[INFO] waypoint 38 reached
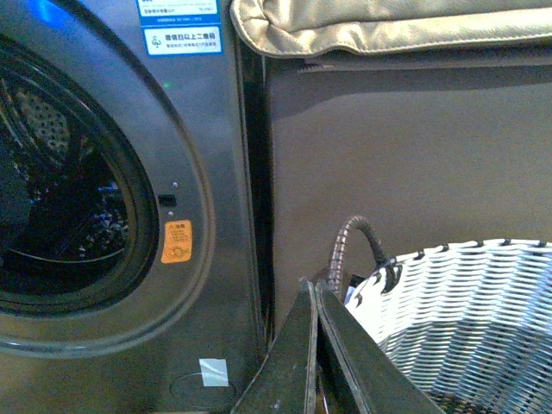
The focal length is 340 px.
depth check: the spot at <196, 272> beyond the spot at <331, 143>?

yes

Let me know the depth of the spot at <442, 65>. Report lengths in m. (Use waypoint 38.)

0.318 m

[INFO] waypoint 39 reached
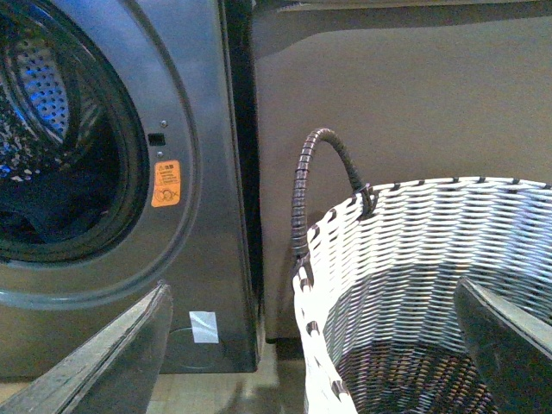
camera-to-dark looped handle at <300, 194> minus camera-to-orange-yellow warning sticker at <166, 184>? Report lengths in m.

-0.183 m

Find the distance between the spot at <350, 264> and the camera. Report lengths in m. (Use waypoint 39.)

0.383 m

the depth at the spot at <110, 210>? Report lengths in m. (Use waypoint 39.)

0.459 m

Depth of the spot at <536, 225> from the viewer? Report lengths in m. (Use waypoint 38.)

0.405 m

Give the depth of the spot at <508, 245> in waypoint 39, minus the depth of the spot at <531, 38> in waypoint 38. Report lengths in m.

0.150 m

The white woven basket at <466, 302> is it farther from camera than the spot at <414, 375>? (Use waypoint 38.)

no

